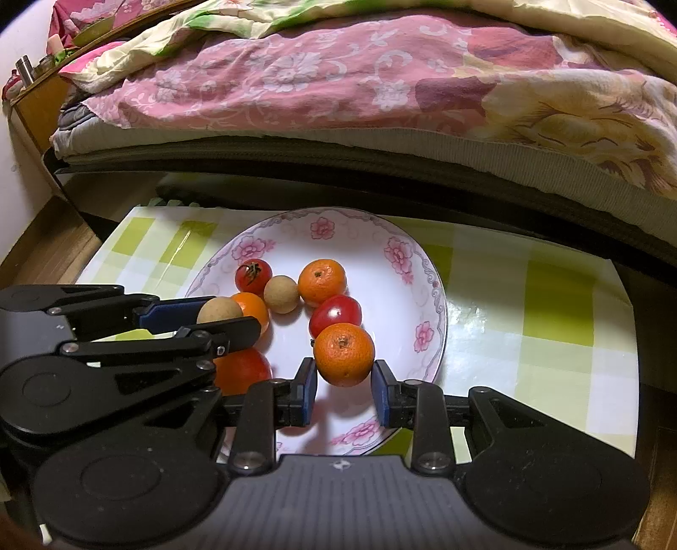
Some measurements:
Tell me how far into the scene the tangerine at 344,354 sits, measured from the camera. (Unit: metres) 0.139 m
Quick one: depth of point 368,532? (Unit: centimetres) 3.9 cm
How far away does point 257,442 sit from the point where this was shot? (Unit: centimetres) 6.4 cm
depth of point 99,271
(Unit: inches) 12.5 in
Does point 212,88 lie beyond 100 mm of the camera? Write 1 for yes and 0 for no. 1
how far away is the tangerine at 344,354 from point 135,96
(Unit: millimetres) 359 mm
